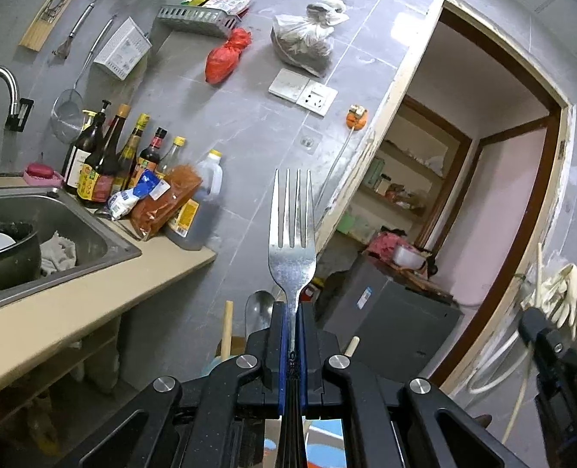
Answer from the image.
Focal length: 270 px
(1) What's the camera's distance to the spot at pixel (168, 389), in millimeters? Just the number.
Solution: 62
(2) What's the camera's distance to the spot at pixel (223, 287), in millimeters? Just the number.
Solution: 726
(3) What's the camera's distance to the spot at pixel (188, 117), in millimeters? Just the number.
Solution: 677
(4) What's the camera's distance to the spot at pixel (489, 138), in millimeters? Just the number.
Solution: 1426
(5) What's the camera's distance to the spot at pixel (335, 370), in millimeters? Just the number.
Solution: 74
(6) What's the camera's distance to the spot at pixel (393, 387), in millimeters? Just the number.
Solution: 68
